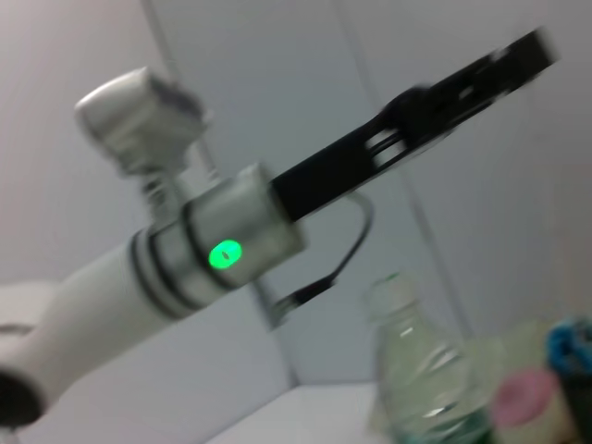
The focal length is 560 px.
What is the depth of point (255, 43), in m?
0.760
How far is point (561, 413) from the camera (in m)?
0.402
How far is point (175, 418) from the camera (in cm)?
84.8
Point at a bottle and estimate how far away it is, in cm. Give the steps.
Pixel: (432, 400)
Edge pixels: (377, 376), (461, 354)
Size in the image = √((461 − 377)² + (376 − 354)²) = 87 px
True size ≈ 5.0 cm
Depth = focal length × true size / size in the image = 560 × 5.0 / 87 = 32.2 cm
